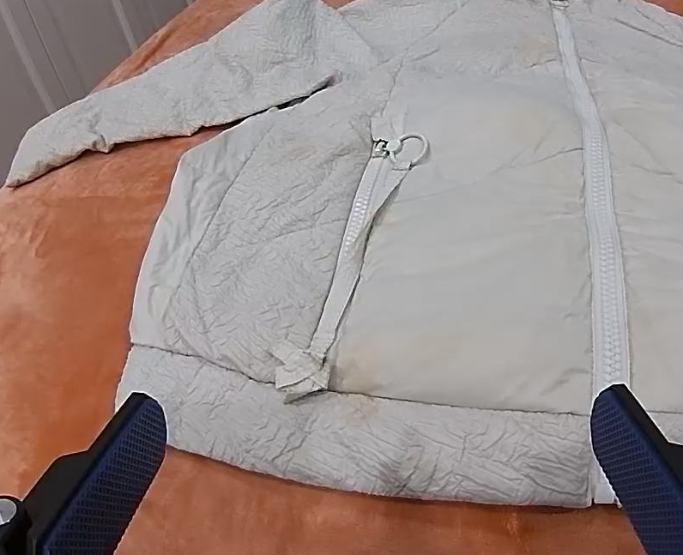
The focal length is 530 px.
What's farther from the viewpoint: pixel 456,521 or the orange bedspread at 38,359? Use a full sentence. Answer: Comparing how far pixel 456,521 and the orange bedspread at 38,359 are from the camera, the farther is the orange bedspread at 38,359.
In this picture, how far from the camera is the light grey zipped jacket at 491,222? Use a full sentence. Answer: Relative to the camera, the light grey zipped jacket at 491,222 sits at a depth of 34.2cm.
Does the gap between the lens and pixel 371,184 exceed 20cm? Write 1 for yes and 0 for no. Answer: 1
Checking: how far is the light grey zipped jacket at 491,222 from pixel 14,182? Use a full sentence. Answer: Measured point to point, the light grey zipped jacket at 491,222 and pixel 14,182 are 51.9cm apart.
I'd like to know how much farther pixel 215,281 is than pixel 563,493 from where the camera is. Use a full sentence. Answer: The extra depth of pixel 215,281 over pixel 563,493 is 12.5cm.
